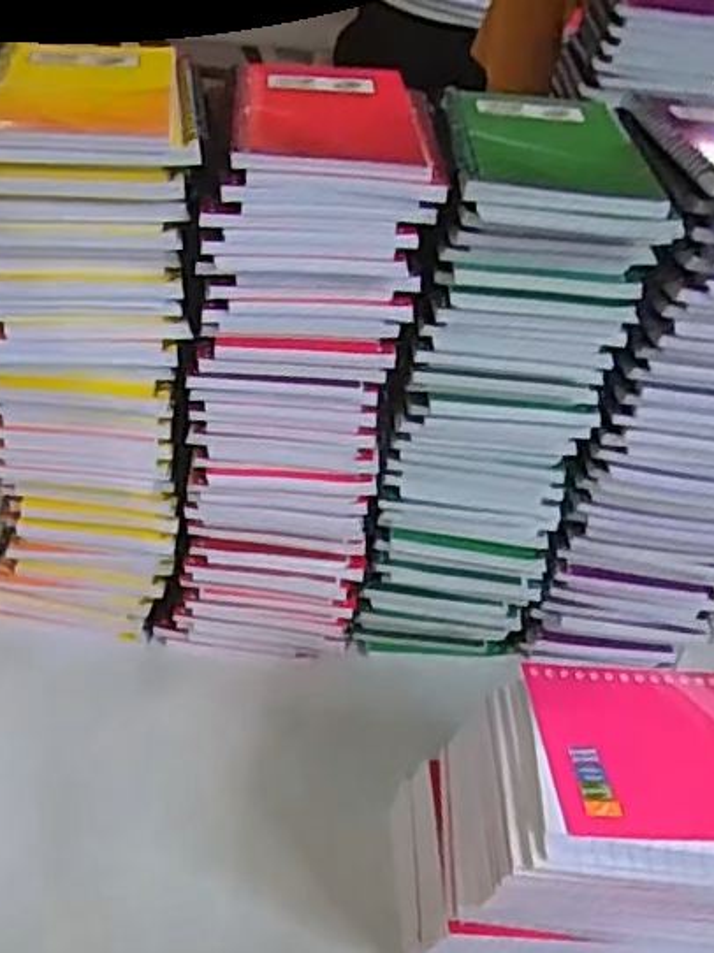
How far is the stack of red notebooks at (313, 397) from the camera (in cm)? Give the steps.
Opposite edges: (351, 67), (227, 649)
Actual span ≈ 30.7 cm
Span in the image = √((351 - 227)² + (649 - 67)²) = 595 px
Focal length ≈ 990 px
Distance = focal length × actual span / span in the image = 990 × 30.7 / 595 = 51.1 cm
